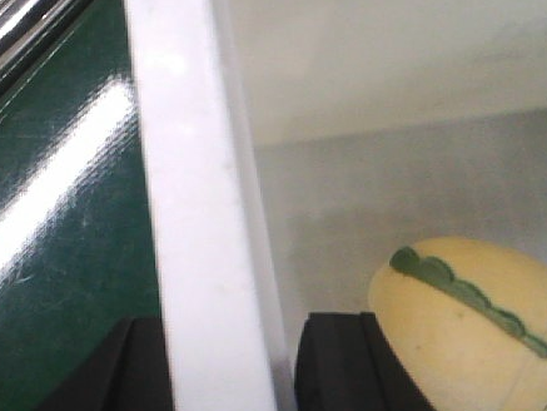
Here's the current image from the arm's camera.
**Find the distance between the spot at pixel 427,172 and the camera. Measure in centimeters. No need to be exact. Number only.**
32

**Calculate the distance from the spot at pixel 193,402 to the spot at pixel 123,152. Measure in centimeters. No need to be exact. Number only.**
29

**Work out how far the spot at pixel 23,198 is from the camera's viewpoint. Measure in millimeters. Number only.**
344

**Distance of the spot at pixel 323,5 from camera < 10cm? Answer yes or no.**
No.

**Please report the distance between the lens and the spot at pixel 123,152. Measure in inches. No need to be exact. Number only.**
14

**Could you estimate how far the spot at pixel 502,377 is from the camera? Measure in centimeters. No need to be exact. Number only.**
22

